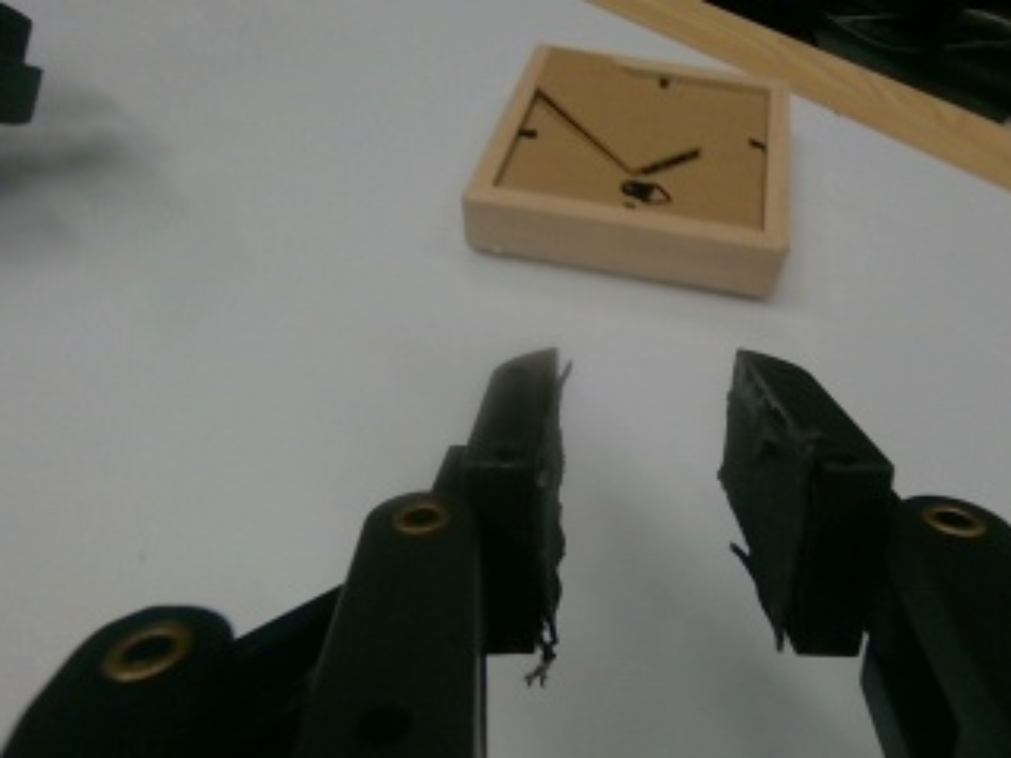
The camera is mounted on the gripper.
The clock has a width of 12 cm.
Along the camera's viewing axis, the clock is 27 cm out.
